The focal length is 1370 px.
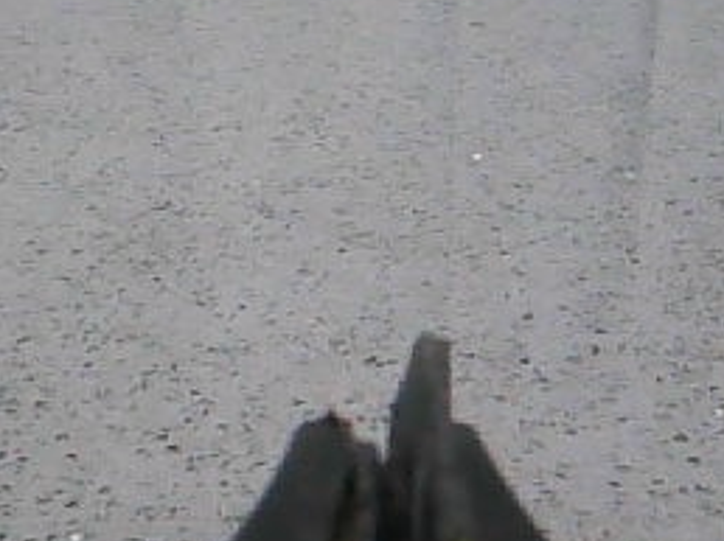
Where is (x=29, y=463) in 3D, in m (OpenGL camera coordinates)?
(-0.063, -0.037, -0.267)

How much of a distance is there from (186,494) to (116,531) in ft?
0.050

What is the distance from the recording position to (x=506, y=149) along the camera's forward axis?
409mm

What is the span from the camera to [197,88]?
1.493 feet

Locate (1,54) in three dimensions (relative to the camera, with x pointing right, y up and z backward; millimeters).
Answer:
(-126, 76, -483)

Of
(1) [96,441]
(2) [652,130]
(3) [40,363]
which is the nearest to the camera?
(1) [96,441]

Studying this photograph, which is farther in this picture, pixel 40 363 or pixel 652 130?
pixel 652 130

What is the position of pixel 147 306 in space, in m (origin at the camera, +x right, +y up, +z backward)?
(-0.050, -0.008, -0.322)

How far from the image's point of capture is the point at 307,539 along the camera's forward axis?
0.300 ft

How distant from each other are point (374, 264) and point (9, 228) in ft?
0.317

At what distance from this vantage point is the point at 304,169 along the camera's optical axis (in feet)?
1.291

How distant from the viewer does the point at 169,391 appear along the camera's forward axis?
290mm

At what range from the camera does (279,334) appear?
0.310 meters

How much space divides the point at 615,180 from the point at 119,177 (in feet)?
0.461

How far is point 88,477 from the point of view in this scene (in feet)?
0.864

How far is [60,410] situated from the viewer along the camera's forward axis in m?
0.284

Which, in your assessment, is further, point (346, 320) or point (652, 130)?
point (652, 130)

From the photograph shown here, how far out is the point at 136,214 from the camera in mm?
366

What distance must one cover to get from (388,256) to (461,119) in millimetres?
99

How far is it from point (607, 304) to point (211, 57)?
213 mm

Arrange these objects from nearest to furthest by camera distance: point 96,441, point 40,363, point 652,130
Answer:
point 96,441, point 40,363, point 652,130

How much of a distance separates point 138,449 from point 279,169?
14.0 centimetres
